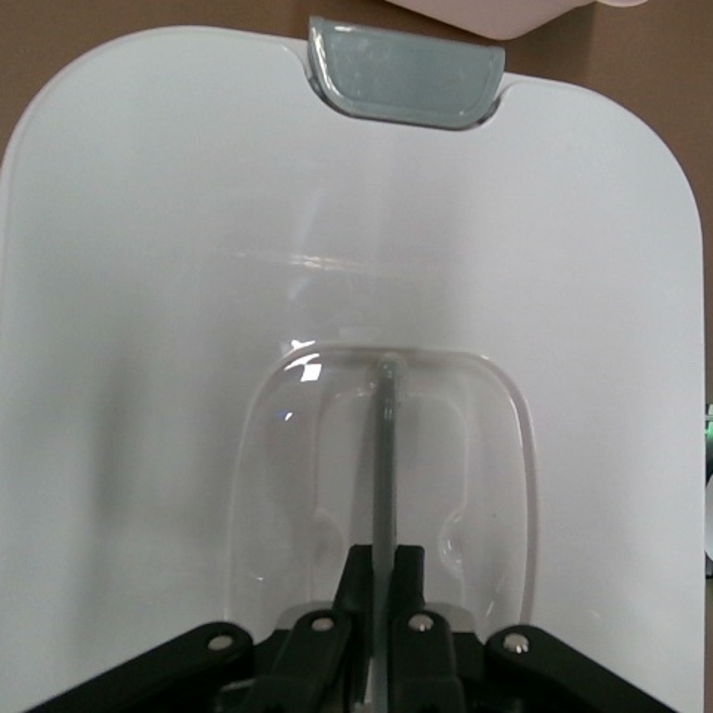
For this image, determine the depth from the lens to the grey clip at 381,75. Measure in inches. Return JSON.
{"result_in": 7.3}

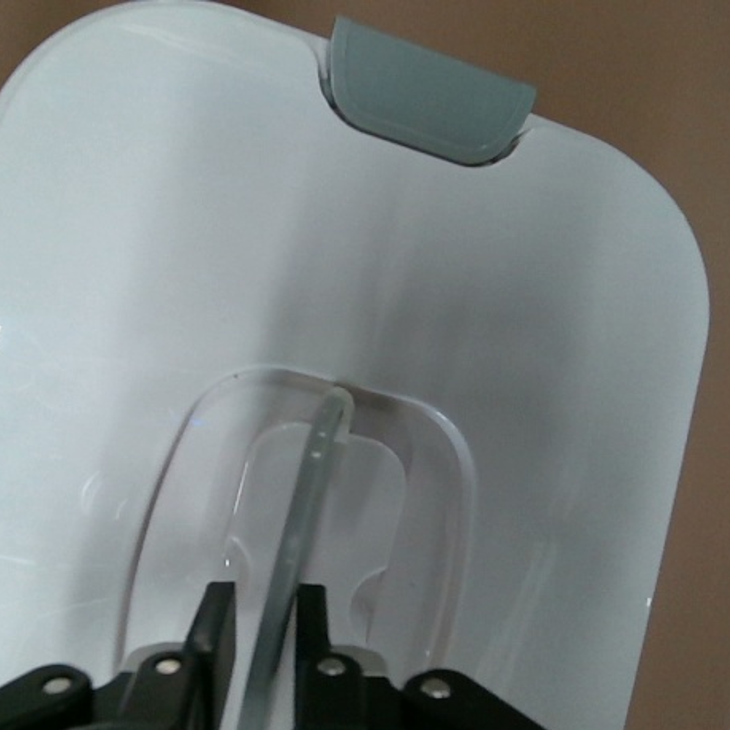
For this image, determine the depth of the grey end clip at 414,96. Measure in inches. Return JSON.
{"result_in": 8.6}

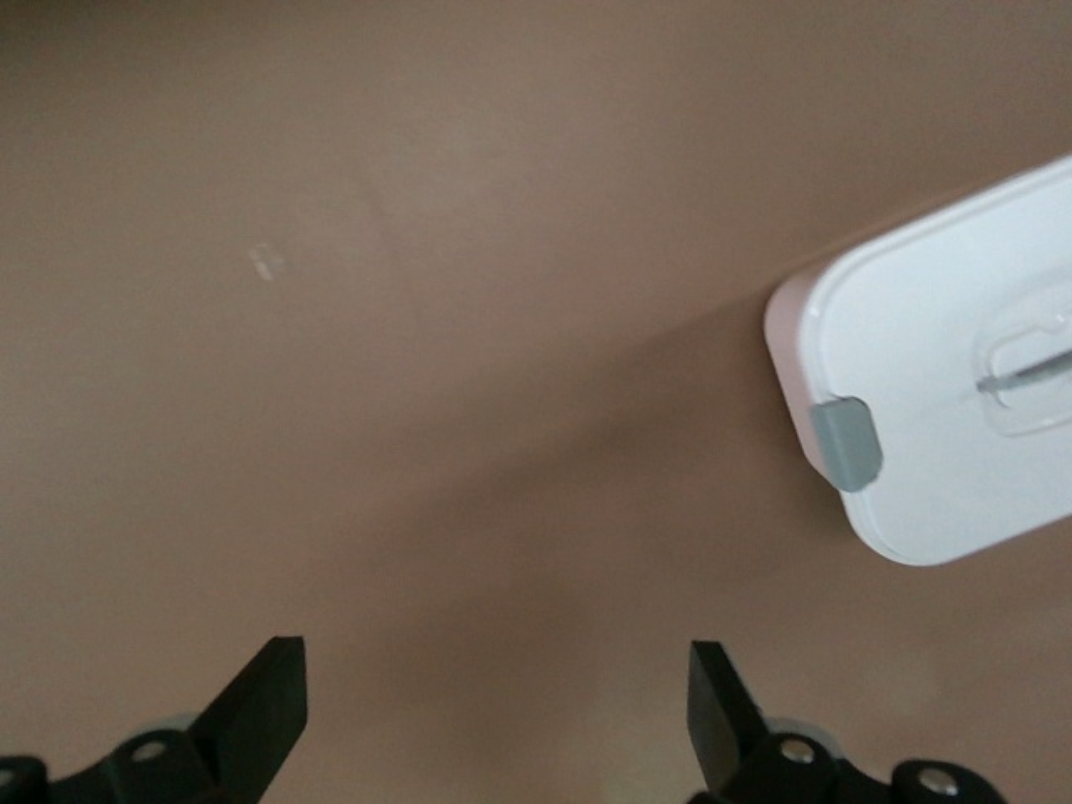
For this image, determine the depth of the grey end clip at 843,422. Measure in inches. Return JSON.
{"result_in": 17.1}

